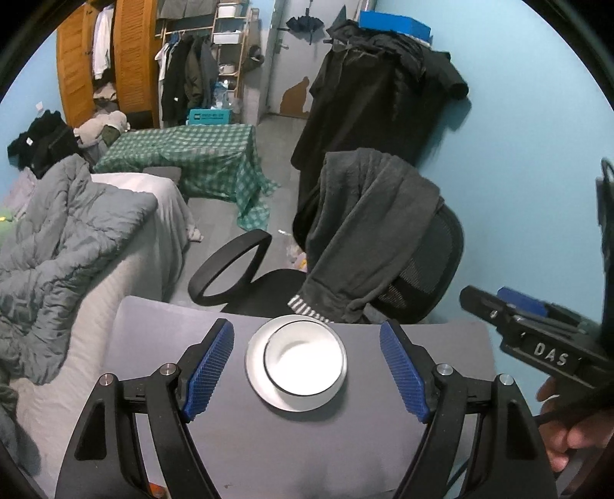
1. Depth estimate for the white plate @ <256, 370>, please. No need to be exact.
About 34 centimeters
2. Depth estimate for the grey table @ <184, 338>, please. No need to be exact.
About 38 centimeters
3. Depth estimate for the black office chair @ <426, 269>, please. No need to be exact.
About 52 centimeters
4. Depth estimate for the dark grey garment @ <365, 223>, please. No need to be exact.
About 54 centimeters
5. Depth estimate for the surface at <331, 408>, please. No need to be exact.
About 36 centimeters
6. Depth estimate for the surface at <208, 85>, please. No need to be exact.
About 132 centimeters
